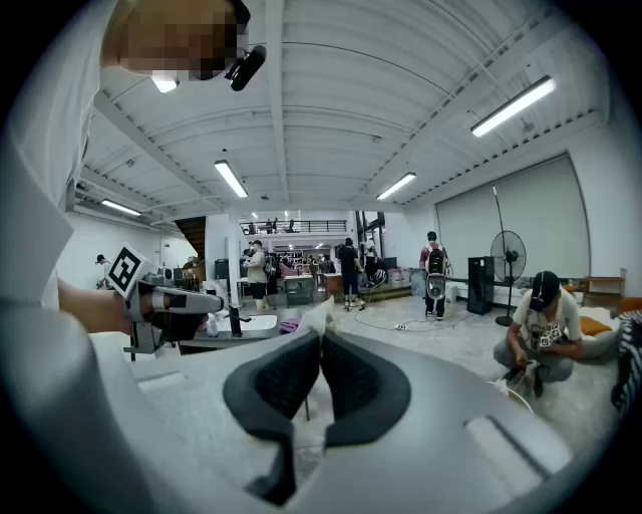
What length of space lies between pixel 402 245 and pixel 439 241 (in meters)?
1.53

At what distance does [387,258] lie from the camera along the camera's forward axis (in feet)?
16.54

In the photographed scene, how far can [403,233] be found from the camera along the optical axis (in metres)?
5.04

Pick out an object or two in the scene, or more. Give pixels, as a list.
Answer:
- pale tea bag (318, 316)

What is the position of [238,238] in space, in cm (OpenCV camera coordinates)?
(-234.3, -48.8, 385.9)

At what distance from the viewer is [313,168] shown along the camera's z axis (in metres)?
2.66

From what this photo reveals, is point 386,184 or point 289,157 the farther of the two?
point 386,184

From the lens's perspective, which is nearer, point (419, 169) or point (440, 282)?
point (440, 282)

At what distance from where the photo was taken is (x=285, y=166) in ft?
7.55

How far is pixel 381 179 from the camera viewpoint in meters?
2.88

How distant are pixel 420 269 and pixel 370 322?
89.88 inches

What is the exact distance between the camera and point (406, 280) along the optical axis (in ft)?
14.68

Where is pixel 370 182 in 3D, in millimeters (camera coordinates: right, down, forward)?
(1133, -1738, 3255)

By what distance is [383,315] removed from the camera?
2.80 m

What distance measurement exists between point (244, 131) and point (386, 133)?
6.529ft

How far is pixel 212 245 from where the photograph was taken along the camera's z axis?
3.92m

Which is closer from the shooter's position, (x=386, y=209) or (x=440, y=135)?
(x=440, y=135)

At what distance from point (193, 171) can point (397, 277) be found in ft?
19.19
